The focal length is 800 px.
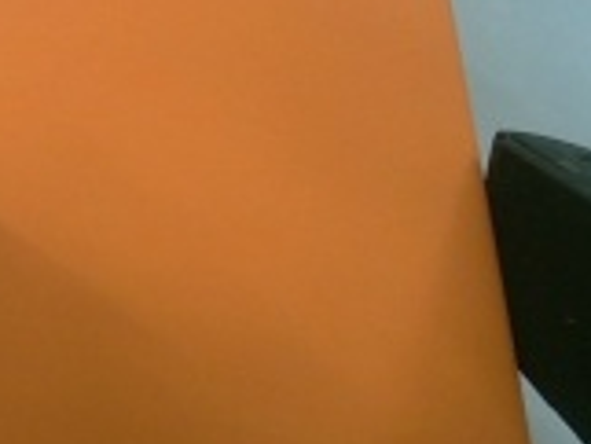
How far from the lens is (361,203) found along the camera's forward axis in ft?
0.289

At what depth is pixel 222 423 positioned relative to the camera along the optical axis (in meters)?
0.077

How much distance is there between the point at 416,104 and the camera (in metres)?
0.094

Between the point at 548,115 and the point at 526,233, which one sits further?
the point at 548,115

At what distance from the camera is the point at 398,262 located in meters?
0.087

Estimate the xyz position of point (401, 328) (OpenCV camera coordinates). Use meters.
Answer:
(0.010, 0.011, 0.085)

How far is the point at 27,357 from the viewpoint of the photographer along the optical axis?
7.5 centimetres

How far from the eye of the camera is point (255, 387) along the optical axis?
0.079 m

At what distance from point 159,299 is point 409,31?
4.4 cm

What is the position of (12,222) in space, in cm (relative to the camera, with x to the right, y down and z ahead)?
(-2.9, 0.0, 7.8)

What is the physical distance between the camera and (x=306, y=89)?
3.60 inches

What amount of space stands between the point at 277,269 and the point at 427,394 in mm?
19

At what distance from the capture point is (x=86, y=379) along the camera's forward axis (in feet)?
0.249

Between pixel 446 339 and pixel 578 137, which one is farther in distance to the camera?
pixel 578 137

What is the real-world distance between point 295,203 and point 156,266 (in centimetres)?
1.6

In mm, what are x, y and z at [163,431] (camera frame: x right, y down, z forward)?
(-13, 20, 76)

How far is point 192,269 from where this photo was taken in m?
0.081

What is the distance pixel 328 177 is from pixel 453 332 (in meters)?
0.020

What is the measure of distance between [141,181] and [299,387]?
0.085ft

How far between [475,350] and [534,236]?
0.013 m

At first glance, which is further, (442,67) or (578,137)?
(578,137)
